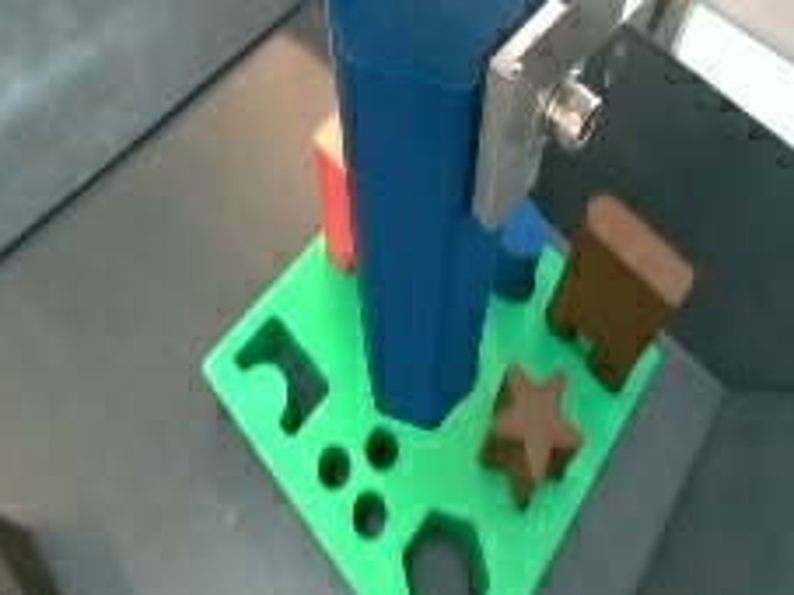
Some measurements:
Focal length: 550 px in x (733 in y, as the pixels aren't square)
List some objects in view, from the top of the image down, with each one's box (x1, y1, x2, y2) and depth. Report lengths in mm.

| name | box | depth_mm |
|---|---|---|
| red block | [315, 112, 357, 273] | 326 |
| brown star block | [546, 196, 693, 392] | 312 |
| blue cylinder | [493, 196, 546, 301] | 369 |
| brown star block | [479, 364, 584, 508] | 309 |

